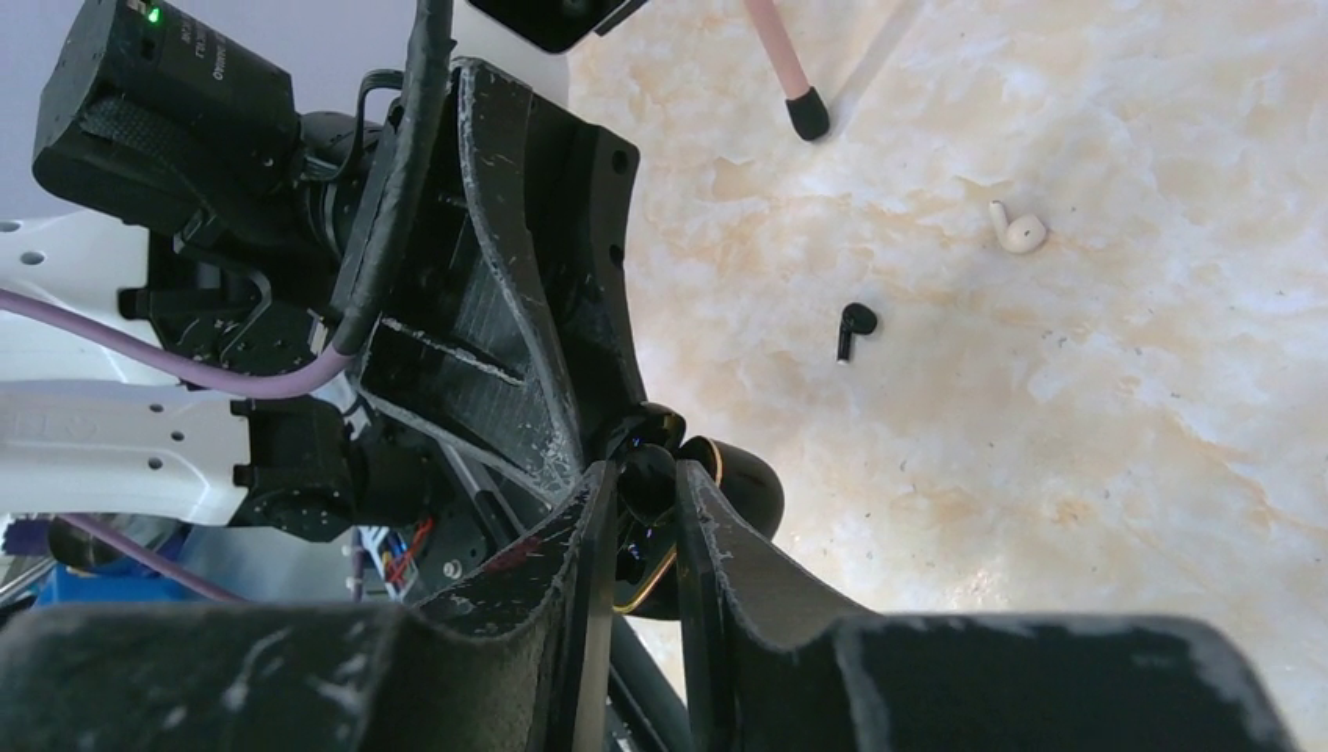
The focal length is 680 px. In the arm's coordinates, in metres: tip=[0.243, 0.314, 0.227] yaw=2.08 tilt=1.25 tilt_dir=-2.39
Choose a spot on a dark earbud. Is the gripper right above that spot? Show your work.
Dark earbud: at (860, 320)
Going straight down, the gripper lands at: (654, 475)
Offset right in the picture: about -0.012 m (as if seen from straight overhead; perspective puts the point's pixel right of the landing spot)
Offset up in the picture: about 0.108 m
Picture right, in the arm's axes = (cos(yaw), sin(yaw)) = (cos(2.08), sin(2.08)) = (-0.487, 0.873)
Picture up, in the arm's axes = (-sin(yaw), cos(yaw)) = (-0.873, -0.487)
Move = offset right * picture right + offset up * picture up = -0.012 * (-0.487, 0.873) + 0.108 * (-0.873, -0.487) = (-0.088, -0.063) m
Target = tip + move = (0.243, 0.314) + (-0.088, -0.063) = (0.155, 0.251) m
Length of the move = sqrt((-0.088)^2 + (-0.063)^2) = 0.108 m
Lined up (within 0.02 m)? 0.108 >= 0.02, so no
